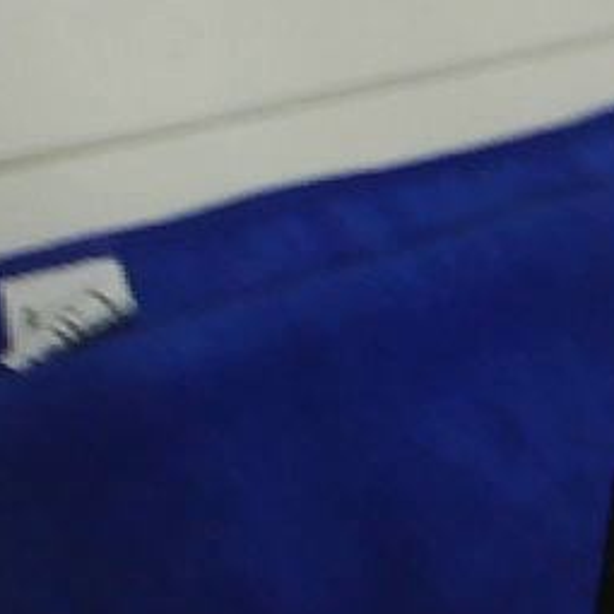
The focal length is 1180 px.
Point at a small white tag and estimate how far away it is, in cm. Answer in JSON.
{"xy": [56, 307], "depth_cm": 24.5}
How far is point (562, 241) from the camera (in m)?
0.28
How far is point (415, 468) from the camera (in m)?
0.24
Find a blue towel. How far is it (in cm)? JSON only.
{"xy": [258, 555], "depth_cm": 22.4}
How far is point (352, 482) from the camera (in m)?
0.24
